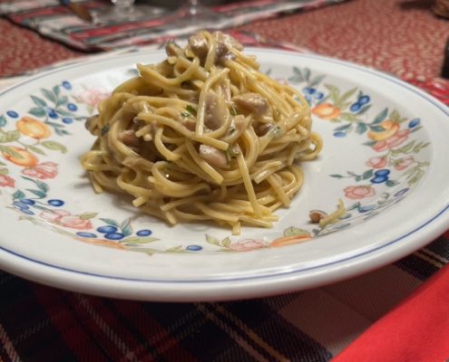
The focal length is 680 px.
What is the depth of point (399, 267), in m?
0.313
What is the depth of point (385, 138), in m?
0.398
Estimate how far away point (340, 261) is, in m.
0.264
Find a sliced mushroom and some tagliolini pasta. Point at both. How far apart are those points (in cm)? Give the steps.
Sliced mushroom: pixel (215, 111), depth ≈ 35.5 cm
Tagliolini pasta: pixel (202, 137), depth ≈ 34.7 cm
Difference across the image ≈ 1.5 cm
Depth difference = 35.5 - 34.7 = 0.8 cm
Distance = √(difference across the image² + depth difference²) = √(1.5² + 0.8²) = 1.7 cm
